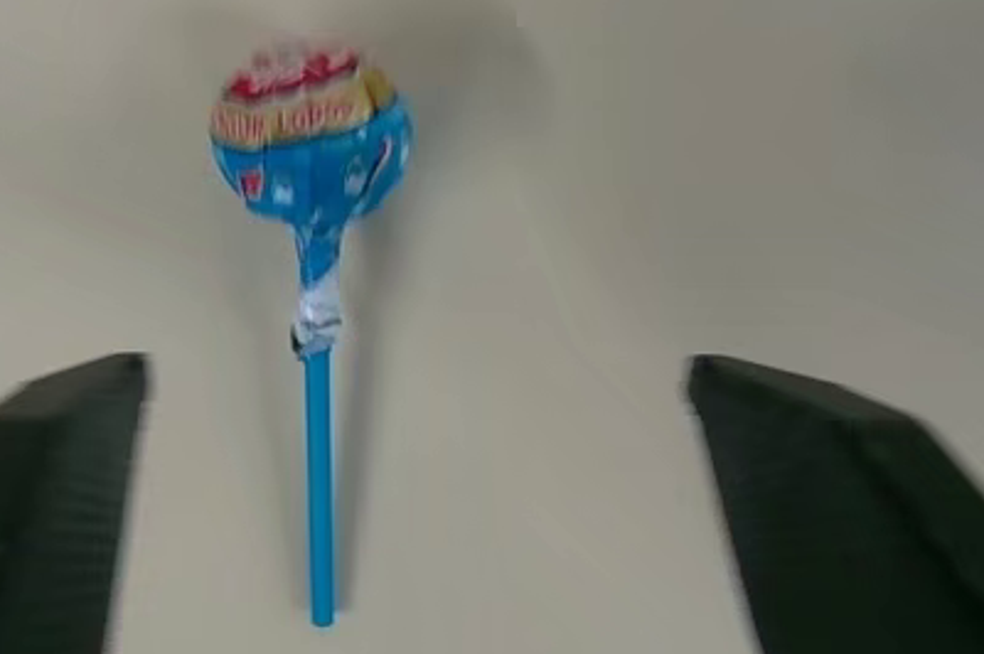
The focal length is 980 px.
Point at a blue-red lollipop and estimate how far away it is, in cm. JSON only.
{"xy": [313, 143], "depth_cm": 13.1}
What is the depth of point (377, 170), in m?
0.134
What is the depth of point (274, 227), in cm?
14.3
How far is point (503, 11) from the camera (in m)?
0.134
